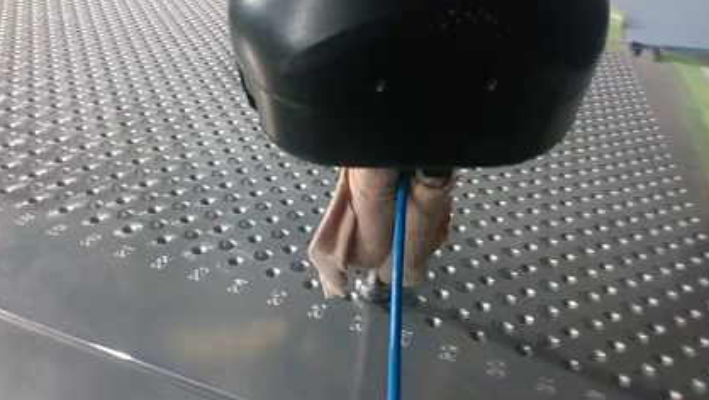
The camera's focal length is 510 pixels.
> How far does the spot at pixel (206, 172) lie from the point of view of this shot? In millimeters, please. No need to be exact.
322
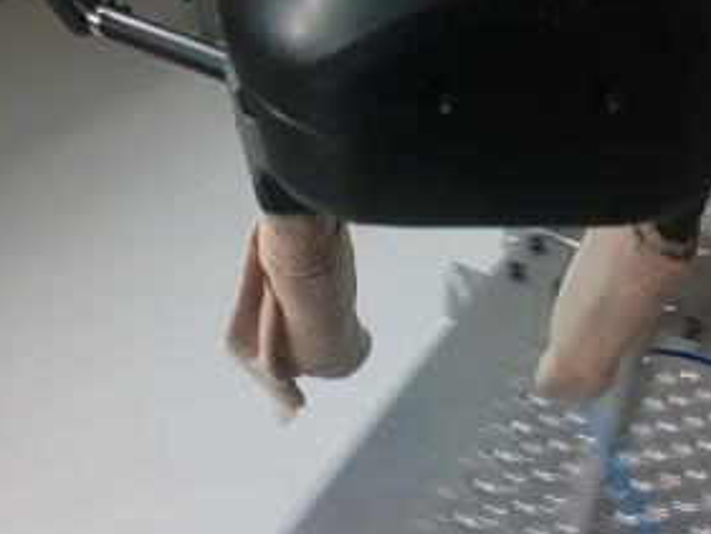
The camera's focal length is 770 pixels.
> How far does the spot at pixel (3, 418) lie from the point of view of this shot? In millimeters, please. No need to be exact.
1225
